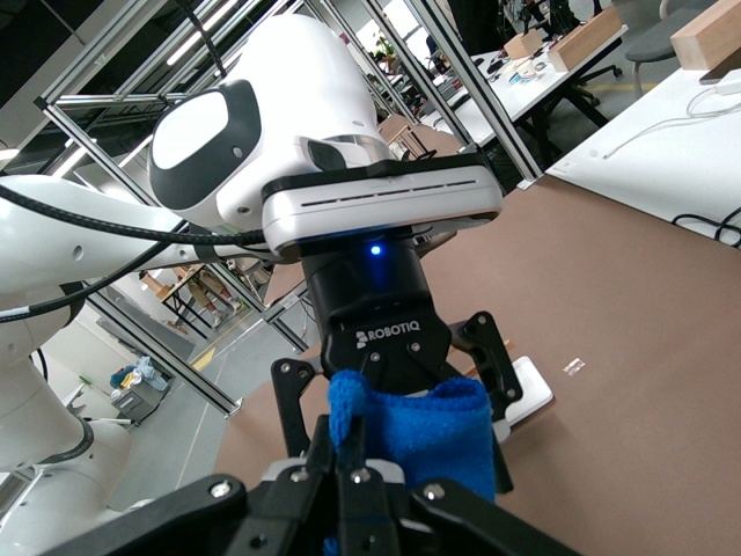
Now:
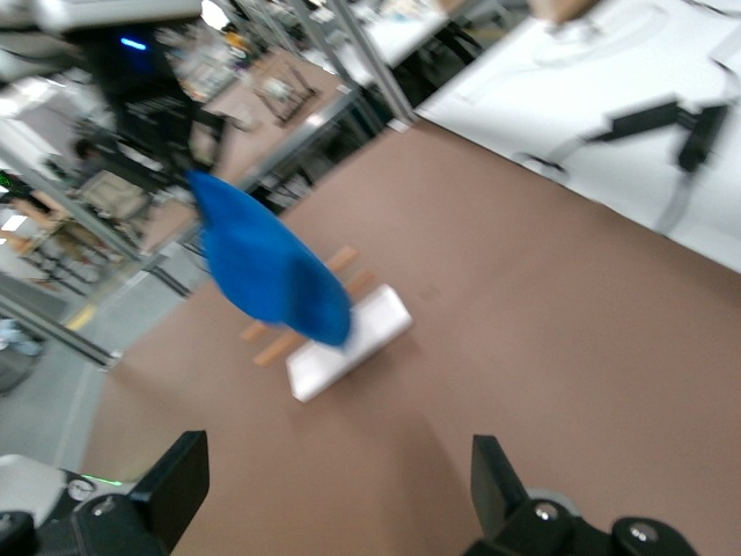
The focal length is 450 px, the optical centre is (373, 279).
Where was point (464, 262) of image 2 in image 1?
[616, 334]
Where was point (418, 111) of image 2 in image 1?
[547, 170]
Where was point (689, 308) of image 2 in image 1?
out of view
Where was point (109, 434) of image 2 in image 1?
hidden
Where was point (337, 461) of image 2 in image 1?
hidden
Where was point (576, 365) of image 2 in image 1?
out of view
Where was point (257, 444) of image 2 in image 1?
hidden
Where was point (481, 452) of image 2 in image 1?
on the gripper
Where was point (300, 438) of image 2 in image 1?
hidden
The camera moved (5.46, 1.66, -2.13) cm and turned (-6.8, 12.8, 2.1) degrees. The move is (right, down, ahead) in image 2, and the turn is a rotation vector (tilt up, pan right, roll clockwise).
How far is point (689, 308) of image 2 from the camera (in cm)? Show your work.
Same point in image 1: out of view, so can't triangulate
Depth by eye ≈ 50.6 cm
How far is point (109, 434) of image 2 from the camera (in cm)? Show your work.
Same point in image 1: hidden, so can't triangulate
Depth by eye ≈ 108.5 cm
